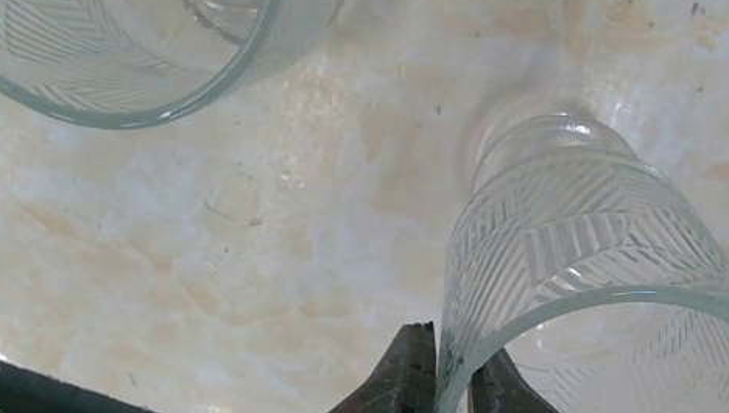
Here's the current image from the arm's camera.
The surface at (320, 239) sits 25.3 cm from the camera.
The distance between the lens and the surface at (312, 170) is 24.6 cm.
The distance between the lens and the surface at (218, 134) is 24.7 cm.
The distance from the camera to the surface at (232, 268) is 26.1 cm.
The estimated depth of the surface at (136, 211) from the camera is 25.9 cm.
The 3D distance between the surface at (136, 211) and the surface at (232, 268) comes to 3.9 cm.
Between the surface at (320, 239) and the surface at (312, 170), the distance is 2.6 cm.
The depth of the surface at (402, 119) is 23.7 cm.
